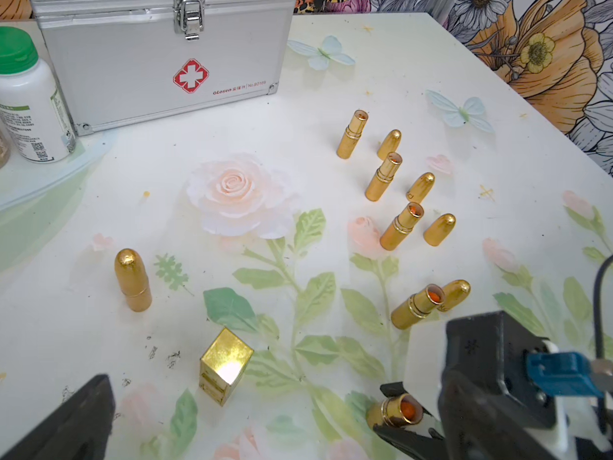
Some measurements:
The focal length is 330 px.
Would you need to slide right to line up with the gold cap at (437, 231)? yes
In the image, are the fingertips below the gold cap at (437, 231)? yes
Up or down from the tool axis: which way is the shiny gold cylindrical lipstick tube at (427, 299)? down
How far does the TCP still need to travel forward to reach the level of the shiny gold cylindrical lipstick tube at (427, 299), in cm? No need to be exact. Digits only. 14
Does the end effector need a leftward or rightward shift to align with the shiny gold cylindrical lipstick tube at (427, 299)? right
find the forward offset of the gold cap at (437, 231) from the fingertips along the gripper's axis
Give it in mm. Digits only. 245
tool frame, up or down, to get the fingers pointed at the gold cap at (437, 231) down
